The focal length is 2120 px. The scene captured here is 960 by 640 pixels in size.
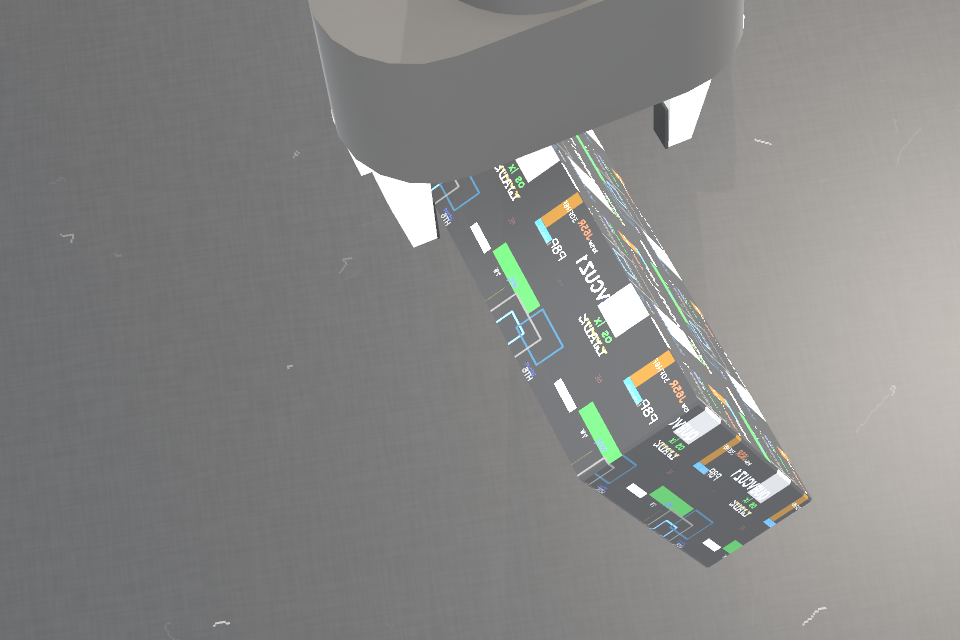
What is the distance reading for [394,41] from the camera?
503 millimetres

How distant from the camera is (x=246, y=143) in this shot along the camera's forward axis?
2.687ft

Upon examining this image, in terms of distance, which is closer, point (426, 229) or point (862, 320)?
point (426, 229)

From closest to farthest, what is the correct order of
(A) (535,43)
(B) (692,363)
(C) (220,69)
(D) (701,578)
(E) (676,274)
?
(A) (535,43) < (B) (692,363) < (E) (676,274) < (D) (701,578) < (C) (220,69)

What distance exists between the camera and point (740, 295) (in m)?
0.794

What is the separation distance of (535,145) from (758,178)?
28.8cm

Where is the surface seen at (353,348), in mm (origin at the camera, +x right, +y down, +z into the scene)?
(-47, 11, 787)

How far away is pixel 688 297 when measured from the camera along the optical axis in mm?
632

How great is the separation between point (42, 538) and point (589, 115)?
1.039 ft

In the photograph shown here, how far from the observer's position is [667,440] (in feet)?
1.754

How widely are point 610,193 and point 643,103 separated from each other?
7.9cm

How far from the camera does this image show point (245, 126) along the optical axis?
0.822 m

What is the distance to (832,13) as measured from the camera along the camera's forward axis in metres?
0.839

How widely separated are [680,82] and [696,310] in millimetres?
105

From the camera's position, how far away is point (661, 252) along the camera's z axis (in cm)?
64.1

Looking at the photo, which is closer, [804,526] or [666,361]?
[666,361]

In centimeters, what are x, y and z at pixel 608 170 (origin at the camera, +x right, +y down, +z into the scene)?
(3.9, -4.6, 65.0)
